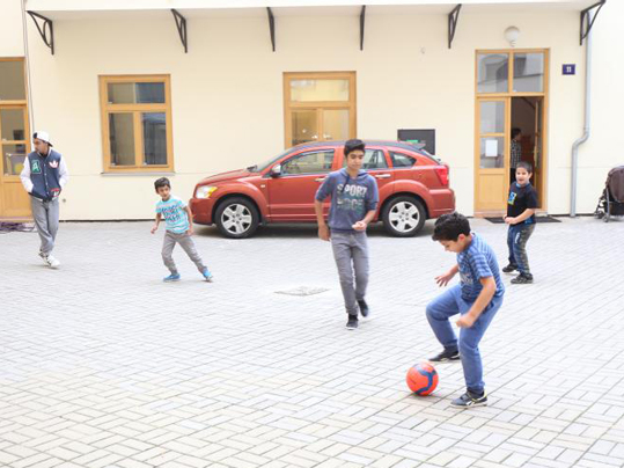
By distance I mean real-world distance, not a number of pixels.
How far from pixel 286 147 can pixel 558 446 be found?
39.8ft

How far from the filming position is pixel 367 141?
45.3 feet

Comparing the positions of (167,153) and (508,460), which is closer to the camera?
(508,460)

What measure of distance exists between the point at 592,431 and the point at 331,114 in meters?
12.1

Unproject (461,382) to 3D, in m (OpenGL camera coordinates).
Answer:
(1.10, -1.10, -5.74)

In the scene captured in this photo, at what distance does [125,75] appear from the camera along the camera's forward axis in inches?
628

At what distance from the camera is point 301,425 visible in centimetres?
492

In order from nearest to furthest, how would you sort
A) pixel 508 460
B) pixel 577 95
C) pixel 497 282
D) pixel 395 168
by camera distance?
pixel 508 460
pixel 497 282
pixel 395 168
pixel 577 95

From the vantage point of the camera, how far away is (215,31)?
15833 mm

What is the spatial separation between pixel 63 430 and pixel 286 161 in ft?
30.7

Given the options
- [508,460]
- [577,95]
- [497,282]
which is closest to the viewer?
[508,460]

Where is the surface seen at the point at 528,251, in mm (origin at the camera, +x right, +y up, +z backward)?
(3341, -277, -12041)

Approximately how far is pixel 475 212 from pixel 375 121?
9.36 feet

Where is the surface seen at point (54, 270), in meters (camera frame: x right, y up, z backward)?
(-3.60, -0.51, -10.83)

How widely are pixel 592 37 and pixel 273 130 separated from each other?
6757 millimetres

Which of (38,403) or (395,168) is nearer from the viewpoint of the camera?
(38,403)

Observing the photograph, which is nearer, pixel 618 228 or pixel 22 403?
pixel 22 403

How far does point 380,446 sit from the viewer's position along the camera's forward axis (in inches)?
180

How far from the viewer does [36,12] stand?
14833 mm

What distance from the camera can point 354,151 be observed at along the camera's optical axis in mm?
7159

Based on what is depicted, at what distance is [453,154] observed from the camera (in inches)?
634

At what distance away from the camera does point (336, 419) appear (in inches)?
197

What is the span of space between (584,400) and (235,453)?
2.45 metres
